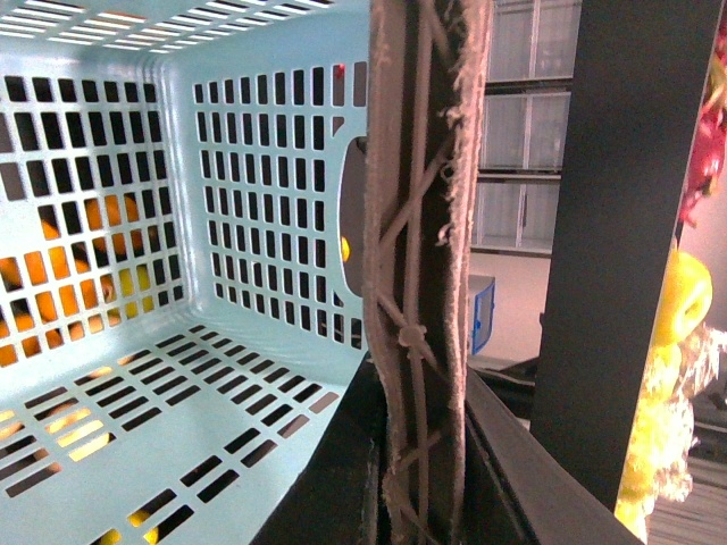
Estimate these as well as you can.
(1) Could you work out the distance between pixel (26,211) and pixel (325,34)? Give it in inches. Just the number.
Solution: 8.4
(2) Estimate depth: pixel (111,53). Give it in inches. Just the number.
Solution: 11.3
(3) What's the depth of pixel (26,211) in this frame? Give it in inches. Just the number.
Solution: 10.6
